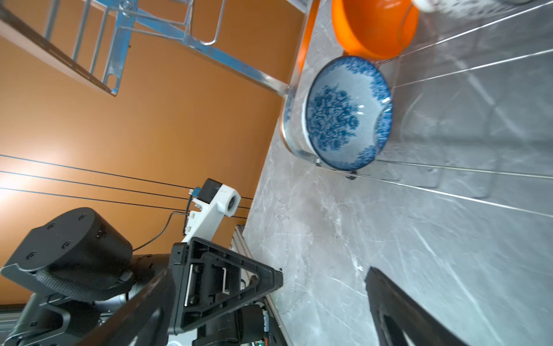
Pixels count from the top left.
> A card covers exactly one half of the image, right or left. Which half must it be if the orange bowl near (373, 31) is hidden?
right
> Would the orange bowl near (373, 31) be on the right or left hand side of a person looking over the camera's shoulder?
right
